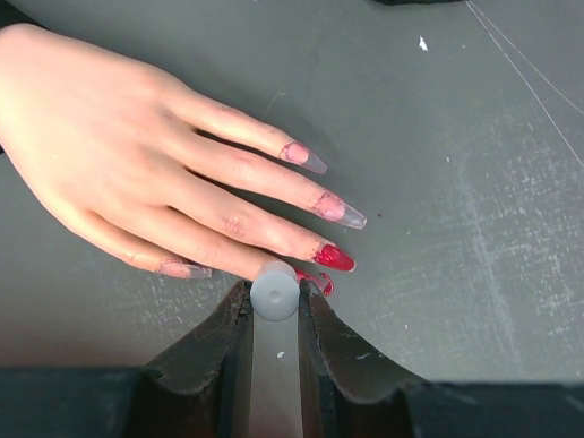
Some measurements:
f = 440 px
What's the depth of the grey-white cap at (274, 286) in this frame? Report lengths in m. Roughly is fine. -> Around 0.12 m
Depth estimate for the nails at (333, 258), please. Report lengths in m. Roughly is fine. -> Around 0.20 m
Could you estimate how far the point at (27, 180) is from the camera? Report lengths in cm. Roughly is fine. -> Around 20 cm
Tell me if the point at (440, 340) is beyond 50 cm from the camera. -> No
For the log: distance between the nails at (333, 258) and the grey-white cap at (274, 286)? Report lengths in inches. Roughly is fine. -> Around 3 in
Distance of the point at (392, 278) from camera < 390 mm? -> Yes
